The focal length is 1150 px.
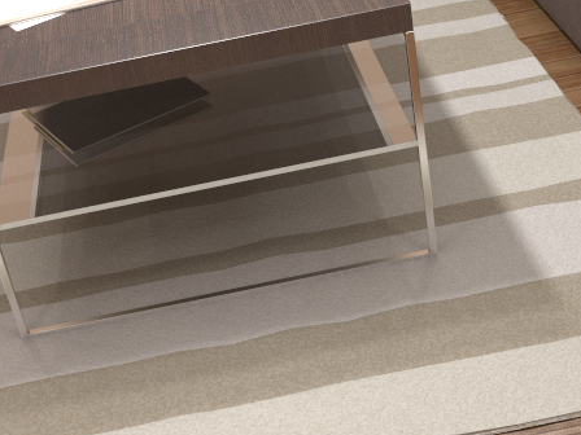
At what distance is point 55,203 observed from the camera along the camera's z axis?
7.27 ft

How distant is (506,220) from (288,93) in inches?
20.9

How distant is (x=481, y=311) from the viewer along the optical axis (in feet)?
7.12

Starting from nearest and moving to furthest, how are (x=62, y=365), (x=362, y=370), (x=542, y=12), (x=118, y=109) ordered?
(x=362, y=370)
(x=62, y=365)
(x=118, y=109)
(x=542, y=12)

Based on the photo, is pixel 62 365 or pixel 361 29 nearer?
pixel 361 29

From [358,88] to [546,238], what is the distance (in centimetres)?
50

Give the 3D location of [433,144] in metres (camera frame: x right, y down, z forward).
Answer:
(0.34, -0.17, 2.71)

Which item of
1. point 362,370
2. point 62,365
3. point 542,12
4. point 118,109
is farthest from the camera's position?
point 542,12

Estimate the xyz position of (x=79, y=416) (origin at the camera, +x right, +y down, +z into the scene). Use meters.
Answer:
(-0.38, 0.36, 2.09)

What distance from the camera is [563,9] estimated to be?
9.69 feet

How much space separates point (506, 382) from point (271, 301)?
520 mm

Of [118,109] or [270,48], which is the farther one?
[118,109]

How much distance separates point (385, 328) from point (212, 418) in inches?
14.8

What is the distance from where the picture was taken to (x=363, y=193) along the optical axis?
2.57m

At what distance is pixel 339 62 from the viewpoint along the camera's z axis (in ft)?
8.37

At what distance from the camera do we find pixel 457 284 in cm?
225

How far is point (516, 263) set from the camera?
7.47 ft

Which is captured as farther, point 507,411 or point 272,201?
point 272,201

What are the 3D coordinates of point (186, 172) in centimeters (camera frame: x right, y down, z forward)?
(-20, -9, 224)

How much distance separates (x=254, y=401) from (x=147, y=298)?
0.42 m

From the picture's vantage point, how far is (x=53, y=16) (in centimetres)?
226

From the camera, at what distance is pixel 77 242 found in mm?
2590

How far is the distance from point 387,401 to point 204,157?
2.03 feet
